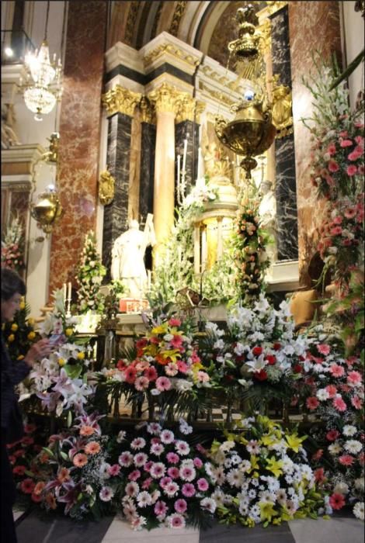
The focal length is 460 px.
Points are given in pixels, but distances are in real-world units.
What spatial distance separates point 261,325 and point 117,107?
30.0 feet

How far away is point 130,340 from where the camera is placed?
4.49 meters

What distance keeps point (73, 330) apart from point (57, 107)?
12.0 meters

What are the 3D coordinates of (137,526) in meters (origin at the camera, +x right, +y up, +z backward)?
(-0.28, -1.56, -2.80)

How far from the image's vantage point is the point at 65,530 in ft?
9.28

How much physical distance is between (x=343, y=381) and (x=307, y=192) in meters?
3.57

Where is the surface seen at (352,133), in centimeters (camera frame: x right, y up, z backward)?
(129, 104, -346)

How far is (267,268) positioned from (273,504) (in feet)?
14.2

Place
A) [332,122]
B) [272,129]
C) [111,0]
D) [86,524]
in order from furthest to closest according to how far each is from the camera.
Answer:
[111,0]
[272,129]
[332,122]
[86,524]

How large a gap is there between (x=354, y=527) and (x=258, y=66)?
26.1 feet

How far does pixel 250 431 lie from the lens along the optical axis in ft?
10.5

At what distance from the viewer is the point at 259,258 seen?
6.45 metres

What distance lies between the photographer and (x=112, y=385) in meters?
3.34

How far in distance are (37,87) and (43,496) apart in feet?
30.6

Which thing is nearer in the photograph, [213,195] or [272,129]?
[272,129]

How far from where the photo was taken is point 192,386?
3203mm

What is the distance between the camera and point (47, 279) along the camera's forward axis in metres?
11.6

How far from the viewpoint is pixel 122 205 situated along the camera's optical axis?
428 inches

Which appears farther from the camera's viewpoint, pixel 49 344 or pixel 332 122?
pixel 332 122

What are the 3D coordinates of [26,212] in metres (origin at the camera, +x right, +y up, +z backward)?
(-4.58, 1.71, -13.41)

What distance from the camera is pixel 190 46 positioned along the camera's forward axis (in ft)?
37.8

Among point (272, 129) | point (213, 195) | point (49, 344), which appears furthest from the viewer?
point (213, 195)

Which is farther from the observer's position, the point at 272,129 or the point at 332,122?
the point at 272,129
